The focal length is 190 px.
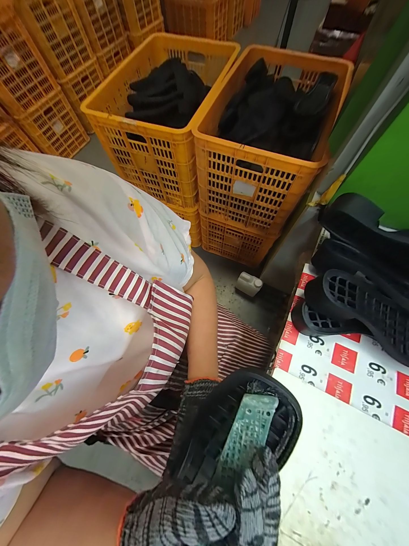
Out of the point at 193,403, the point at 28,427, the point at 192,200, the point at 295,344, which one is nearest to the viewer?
the point at 28,427

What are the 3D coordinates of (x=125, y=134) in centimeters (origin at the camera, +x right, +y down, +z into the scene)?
(-30.3, -53.0, 70.9)

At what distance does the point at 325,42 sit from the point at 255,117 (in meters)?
1.524

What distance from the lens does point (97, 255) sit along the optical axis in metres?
0.173

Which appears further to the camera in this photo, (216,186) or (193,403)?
(216,186)

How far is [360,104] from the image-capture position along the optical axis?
0.407m

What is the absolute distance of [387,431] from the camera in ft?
0.952

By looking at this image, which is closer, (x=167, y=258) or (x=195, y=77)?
(x=167, y=258)

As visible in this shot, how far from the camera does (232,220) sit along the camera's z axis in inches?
35.94

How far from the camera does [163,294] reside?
0.234m

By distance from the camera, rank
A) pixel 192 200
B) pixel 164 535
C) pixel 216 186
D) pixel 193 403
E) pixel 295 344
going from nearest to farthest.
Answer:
pixel 164 535, pixel 193 403, pixel 295 344, pixel 216 186, pixel 192 200

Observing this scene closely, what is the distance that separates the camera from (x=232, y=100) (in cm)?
72.6

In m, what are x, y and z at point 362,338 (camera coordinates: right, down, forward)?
(0.294, 0.122, 0.346)

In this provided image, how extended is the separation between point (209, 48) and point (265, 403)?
137.7 cm

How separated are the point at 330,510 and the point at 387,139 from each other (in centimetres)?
58.0

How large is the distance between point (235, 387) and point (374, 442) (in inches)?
10.84

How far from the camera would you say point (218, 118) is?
77.6 cm

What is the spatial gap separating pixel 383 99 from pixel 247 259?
0.904 metres

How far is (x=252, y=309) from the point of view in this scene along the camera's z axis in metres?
1.154

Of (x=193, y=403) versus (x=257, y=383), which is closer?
(x=257, y=383)

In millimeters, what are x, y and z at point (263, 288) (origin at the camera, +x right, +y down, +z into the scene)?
(384, 102, 1207)

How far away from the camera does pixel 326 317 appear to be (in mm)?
324

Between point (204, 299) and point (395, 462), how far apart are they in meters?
0.374
